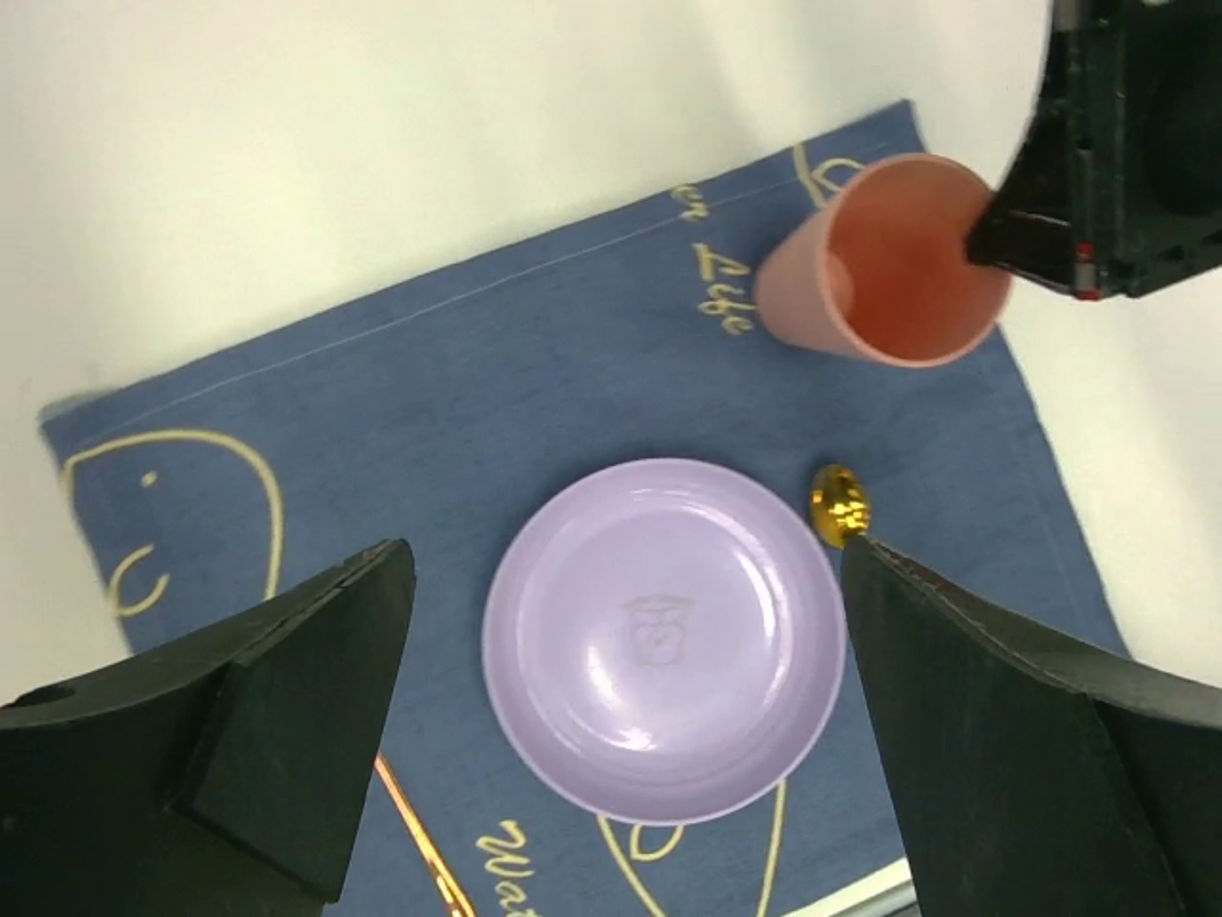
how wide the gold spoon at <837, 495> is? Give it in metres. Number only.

0.034

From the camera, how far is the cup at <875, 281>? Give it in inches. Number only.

15.6

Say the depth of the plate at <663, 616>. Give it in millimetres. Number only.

430

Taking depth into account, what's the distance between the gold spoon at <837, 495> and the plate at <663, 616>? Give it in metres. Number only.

0.122

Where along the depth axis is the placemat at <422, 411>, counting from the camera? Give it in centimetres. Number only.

42.5

